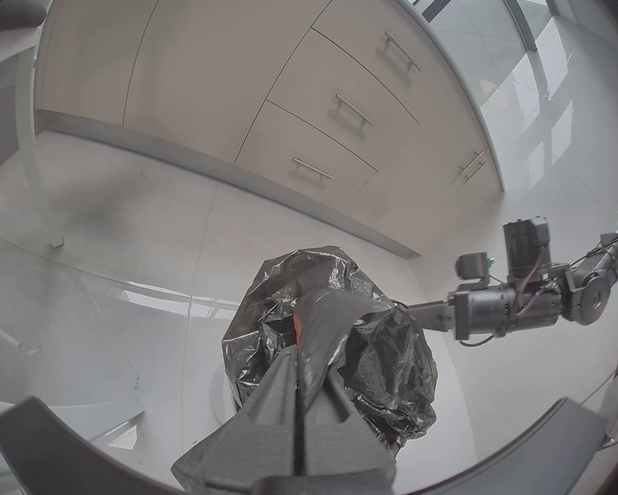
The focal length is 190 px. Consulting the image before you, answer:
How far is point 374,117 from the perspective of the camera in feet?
1.686

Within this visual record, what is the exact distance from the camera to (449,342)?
916mm

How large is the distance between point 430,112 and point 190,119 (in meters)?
0.749

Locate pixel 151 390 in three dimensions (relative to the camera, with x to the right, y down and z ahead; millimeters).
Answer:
(-261, 242, 210)

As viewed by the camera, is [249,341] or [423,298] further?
[423,298]

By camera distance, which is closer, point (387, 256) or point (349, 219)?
point (349, 219)

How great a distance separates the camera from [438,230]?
1.022 meters

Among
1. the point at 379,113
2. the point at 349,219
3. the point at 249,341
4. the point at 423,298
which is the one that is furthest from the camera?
the point at 423,298

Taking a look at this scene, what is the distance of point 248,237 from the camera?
57.1cm

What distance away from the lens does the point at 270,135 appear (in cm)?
51.9

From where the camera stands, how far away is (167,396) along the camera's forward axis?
22.2 cm

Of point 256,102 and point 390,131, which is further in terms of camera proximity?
point 390,131

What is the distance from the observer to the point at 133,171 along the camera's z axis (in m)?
0.438

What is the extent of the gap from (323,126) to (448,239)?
106.0 centimetres

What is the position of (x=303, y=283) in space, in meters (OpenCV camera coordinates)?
(-0.004, 0.025, 0.132)

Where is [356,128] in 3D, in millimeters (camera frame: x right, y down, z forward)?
(153, -370, 538)

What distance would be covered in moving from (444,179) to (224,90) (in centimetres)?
89.9

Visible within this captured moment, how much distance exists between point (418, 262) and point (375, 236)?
1.487ft

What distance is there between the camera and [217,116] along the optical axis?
0.441 m

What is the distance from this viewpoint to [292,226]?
741 mm

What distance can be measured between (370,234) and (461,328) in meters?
0.895

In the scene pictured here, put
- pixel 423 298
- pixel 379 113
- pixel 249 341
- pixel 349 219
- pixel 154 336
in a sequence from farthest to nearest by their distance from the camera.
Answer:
pixel 423 298 → pixel 349 219 → pixel 379 113 → pixel 154 336 → pixel 249 341

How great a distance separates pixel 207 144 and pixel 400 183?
0.719 meters
